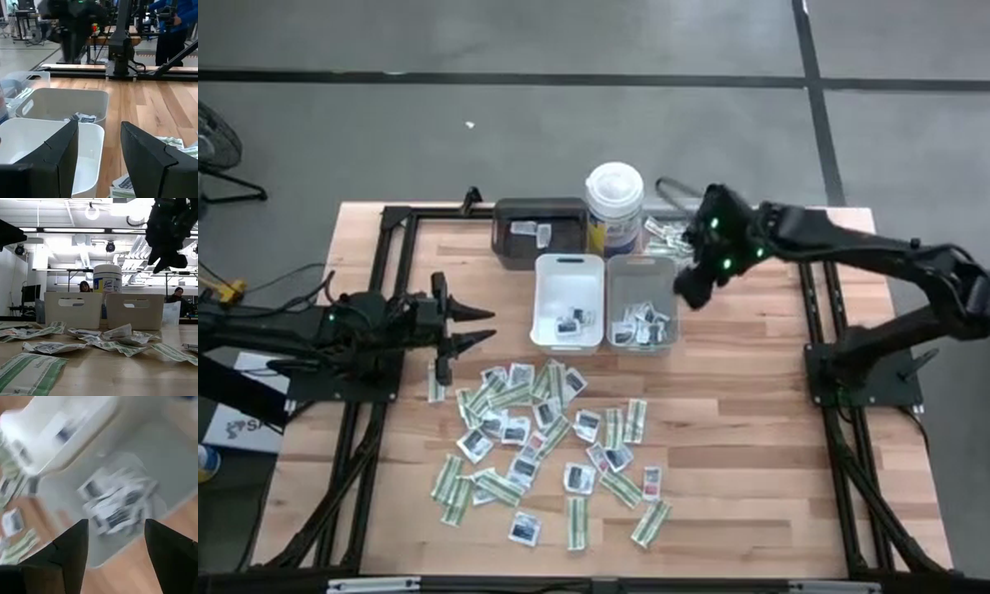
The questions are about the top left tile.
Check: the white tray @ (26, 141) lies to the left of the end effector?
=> yes
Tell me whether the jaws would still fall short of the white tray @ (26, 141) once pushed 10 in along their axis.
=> no
